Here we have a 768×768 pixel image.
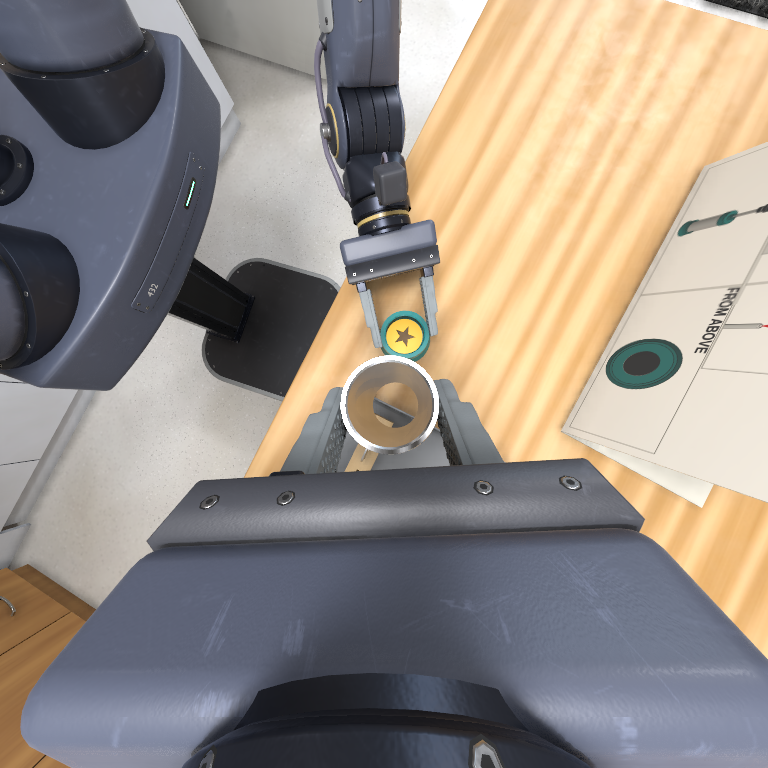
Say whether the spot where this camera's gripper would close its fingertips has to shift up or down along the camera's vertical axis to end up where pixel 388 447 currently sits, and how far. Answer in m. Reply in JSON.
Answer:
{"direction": "down", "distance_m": 0.024}

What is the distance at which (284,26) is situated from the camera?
1.168 meters

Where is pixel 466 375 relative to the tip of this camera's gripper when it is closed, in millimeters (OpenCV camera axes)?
(112, -20, 216)

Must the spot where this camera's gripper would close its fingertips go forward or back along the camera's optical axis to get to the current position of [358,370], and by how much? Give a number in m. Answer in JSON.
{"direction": "back", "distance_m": 0.022}

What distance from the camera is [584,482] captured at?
6.5 cm

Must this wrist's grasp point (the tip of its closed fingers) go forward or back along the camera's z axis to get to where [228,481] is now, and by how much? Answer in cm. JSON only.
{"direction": "back", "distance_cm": 8.6}

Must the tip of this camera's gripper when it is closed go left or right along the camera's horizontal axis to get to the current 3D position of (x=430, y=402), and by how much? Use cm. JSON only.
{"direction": "right", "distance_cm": 2.1}

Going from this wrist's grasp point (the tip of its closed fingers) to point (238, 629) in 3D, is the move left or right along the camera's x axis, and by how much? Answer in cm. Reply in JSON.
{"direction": "left", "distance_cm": 2.8}

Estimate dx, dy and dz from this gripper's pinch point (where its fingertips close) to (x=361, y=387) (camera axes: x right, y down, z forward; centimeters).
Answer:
(-1.8, -0.6, 0.9)

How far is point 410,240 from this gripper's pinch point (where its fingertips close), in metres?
0.225

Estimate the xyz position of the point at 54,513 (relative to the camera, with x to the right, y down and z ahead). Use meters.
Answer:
(-1.515, 0.595, 1.238)

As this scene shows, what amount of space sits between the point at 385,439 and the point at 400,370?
0.145ft

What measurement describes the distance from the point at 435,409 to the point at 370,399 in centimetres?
11.0

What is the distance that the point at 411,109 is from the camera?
1.268m

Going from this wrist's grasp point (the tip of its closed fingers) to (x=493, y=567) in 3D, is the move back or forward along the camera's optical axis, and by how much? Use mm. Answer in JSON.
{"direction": "back", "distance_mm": 114}

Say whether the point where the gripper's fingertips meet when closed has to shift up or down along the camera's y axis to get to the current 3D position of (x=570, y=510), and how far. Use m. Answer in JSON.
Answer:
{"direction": "down", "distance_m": 0.019}

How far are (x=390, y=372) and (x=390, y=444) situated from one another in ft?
0.183

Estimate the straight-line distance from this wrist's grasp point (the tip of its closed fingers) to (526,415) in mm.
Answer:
283

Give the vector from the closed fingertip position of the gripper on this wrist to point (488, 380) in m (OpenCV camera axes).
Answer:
(0.142, -0.013, 0.213)

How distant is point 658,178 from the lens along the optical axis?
1.254 ft
